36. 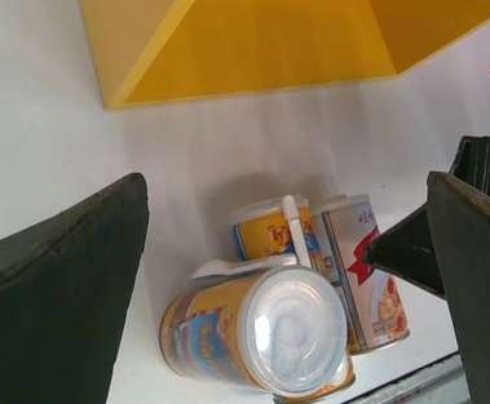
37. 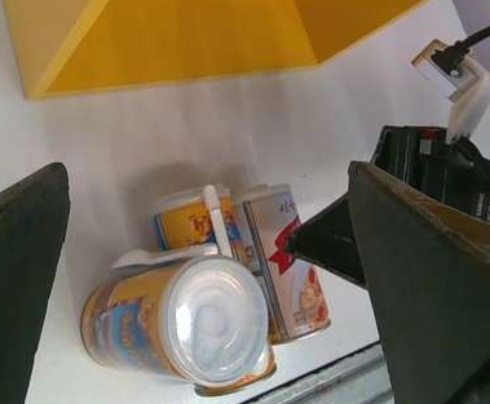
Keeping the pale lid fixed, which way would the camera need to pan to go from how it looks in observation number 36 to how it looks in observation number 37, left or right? right
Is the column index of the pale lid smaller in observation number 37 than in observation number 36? yes
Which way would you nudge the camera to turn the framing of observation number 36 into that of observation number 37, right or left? right
